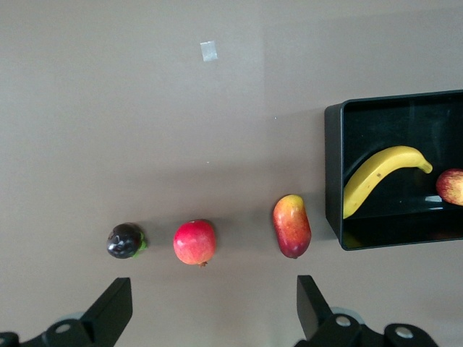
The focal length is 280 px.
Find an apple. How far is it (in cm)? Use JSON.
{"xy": [452, 186], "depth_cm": 49.4}
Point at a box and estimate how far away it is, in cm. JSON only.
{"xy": [333, 174], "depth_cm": 47.9}
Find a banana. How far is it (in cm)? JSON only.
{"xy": [376, 177], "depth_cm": 49.1}
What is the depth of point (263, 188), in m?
0.530
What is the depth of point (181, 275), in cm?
57.1
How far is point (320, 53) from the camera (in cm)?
47.6
